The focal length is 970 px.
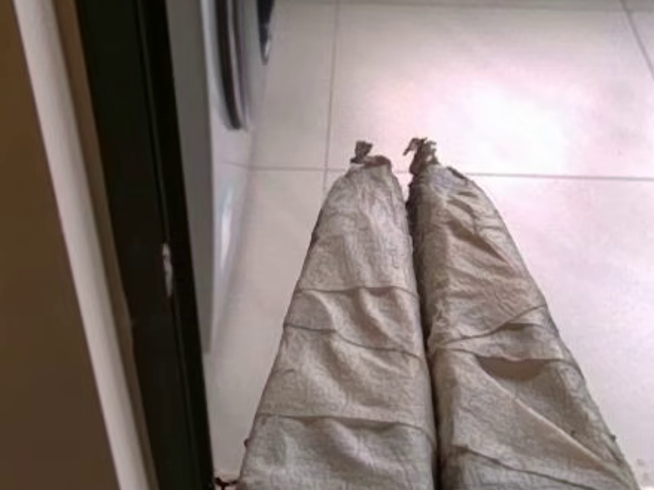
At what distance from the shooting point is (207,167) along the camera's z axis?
0.981 m

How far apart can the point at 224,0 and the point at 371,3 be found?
3.302 feet

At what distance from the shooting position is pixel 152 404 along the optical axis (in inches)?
29.83

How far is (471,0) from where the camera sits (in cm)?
191.1

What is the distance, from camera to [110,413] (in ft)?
2.149

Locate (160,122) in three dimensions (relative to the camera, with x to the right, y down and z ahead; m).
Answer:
(-0.103, -0.075, 0.597)

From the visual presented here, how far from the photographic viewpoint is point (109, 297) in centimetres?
66.3

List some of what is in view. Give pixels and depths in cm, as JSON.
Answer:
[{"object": "tiled floor", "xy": [541, 85], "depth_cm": 170.1}]

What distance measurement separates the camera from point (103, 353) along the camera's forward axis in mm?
636

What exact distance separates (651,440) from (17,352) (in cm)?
81.1

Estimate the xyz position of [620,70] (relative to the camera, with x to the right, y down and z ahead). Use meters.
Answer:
(0.522, -0.311, 1.733)

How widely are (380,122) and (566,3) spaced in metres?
0.544

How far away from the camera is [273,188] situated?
1.494 metres

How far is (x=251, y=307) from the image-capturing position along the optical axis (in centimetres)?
130.5
